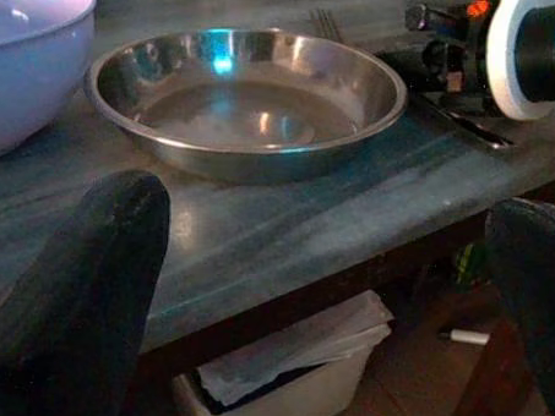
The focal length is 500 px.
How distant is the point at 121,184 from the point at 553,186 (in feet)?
0.860

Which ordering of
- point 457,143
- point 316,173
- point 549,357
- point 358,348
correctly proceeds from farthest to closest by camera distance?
point 358,348 > point 457,143 > point 316,173 > point 549,357

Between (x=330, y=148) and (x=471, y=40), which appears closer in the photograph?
(x=330, y=148)

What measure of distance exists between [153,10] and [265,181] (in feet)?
0.936

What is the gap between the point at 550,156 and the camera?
26.8 centimetres

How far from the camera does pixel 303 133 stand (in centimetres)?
26.4

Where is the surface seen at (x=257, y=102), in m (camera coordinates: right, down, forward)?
(-0.011, -0.061, 0.282)

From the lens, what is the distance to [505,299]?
0.095 meters

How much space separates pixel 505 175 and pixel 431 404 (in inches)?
31.03

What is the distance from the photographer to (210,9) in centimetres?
45.0

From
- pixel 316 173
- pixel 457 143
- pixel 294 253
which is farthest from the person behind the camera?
pixel 457 143

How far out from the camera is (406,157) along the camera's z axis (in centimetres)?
25.8

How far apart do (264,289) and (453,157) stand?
13.6 centimetres

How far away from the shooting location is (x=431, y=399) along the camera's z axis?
3.043 ft

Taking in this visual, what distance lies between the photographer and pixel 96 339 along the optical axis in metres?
0.069

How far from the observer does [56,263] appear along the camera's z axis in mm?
68

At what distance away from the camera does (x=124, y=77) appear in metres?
0.257

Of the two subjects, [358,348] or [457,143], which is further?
[358,348]

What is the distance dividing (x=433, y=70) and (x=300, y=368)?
1.752 ft

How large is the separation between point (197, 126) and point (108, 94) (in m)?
0.046

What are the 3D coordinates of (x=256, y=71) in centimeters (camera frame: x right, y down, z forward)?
(-1.3, -8.3, 29.8)

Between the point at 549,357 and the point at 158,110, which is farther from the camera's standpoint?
the point at 158,110

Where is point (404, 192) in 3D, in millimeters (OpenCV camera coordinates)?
(61, -7, 235)
